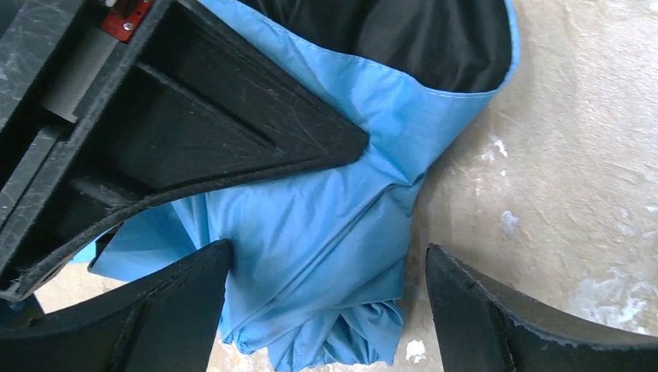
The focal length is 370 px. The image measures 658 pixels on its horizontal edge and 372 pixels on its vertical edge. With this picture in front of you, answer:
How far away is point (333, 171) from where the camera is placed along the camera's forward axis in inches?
5.28

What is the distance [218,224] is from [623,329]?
6.14 inches

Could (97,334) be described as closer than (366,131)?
Yes

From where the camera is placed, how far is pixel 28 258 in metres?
0.11

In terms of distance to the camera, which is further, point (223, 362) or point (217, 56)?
point (223, 362)

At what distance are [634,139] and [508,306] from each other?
0.09 m

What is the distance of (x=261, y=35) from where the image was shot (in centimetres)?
12.5

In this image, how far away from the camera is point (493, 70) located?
4.51 inches

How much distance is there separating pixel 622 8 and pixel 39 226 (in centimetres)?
19.7

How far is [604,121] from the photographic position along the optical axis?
4.92 inches

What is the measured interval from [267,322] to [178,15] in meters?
0.11

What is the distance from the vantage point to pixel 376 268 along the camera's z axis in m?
0.13

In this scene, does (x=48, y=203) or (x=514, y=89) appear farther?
(x=514, y=89)

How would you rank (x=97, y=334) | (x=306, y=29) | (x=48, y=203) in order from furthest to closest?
(x=306, y=29), (x=48, y=203), (x=97, y=334)

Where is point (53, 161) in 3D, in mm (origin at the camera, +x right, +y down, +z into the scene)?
(-75, -7, 104)

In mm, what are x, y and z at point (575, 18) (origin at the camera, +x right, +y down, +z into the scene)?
(89, -60, 128)

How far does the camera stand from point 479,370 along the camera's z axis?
88 millimetres

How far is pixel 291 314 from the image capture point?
0.451 feet

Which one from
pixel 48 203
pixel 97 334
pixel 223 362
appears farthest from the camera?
pixel 223 362

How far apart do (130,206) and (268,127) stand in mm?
48

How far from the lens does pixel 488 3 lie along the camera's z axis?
11.7cm

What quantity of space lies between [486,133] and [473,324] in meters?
0.08

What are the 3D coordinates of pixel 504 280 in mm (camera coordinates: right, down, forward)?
(70, 38, 144)
